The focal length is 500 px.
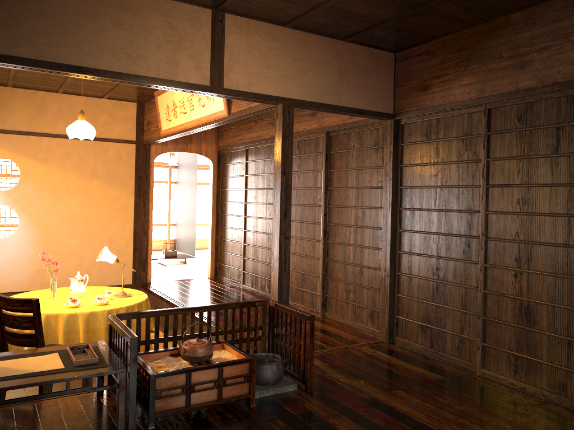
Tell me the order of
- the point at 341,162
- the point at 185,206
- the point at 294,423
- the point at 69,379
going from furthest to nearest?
1. the point at 185,206
2. the point at 341,162
3. the point at 294,423
4. the point at 69,379

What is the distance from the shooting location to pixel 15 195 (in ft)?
20.7

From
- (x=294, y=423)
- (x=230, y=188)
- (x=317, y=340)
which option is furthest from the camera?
(x=230, y=188)

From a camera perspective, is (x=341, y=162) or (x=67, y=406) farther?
(x=341, y=162)

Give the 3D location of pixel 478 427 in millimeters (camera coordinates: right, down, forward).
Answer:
(1081, 1279, 2799)

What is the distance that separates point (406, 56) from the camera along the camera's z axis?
4324mm

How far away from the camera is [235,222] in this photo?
7306 mm

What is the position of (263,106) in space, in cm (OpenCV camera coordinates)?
(-20, -78, 409)

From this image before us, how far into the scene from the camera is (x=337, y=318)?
5.15 meters

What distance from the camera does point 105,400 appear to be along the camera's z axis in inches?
120

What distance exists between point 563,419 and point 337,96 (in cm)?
274

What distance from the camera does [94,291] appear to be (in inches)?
202

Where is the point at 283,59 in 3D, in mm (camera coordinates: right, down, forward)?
(-24, -1090, 3838)

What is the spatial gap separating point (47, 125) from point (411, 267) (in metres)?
5.00

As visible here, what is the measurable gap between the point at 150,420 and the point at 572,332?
256 centimetres

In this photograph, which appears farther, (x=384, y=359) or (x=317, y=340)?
(x=317, y=340)

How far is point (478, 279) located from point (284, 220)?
1525mm

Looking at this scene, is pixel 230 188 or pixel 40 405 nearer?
pixel 40 405

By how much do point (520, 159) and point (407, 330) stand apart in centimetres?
178

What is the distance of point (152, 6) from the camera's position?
3.30m

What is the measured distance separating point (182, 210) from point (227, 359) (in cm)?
855

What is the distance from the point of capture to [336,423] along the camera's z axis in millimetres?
2802

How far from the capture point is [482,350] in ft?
11.9
